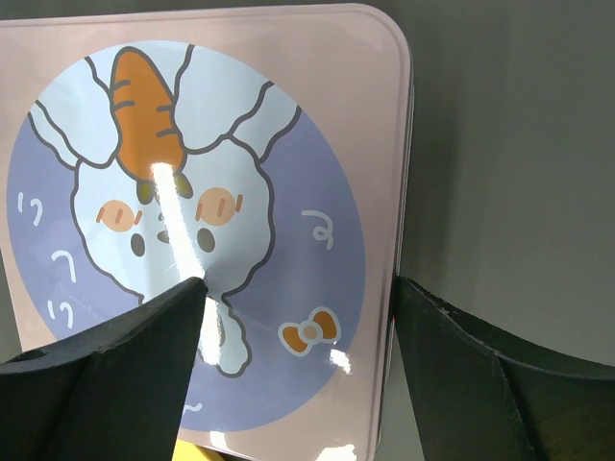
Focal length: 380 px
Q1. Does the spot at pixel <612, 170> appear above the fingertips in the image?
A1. Yes.

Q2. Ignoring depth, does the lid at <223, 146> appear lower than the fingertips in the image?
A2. No.

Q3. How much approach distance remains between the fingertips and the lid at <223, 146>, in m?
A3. That'd be 0.031 meters.

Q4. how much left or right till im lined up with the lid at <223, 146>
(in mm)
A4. About 26 millimeters to the left, I think.

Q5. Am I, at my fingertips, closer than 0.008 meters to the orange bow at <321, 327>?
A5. No

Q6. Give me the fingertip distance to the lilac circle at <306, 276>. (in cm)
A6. The fingertips are 1.3 centimeters from the lilac circle at <306, 276>.

